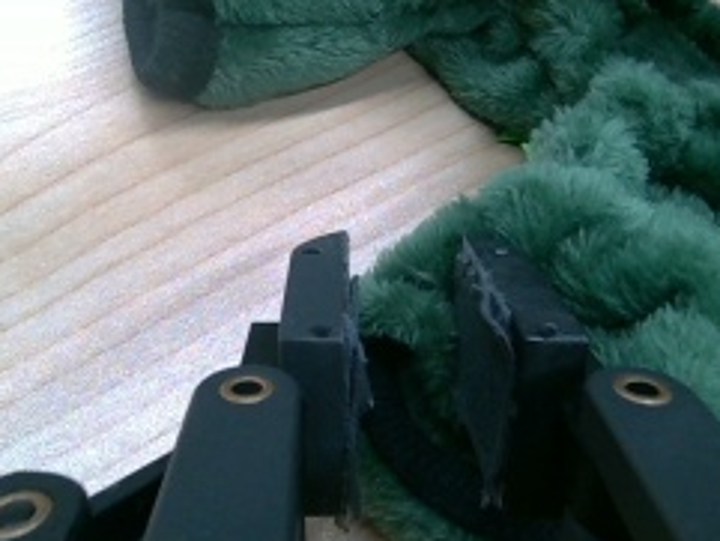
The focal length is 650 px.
depth to the green hem near [425, 440]:
87 millimeters
sensor-to-spot at pixel [177, 413] distance:
103 millimeters
lens-to-spot at pixel [270, 10] distance:
130 millimeters
the spot at pixel [545, 94] observed depth:
154 millimeters
farther object (the spot at pixel [422, 198] | the spot at pixel [643, 458]):
The spot at pixel [422, 198]
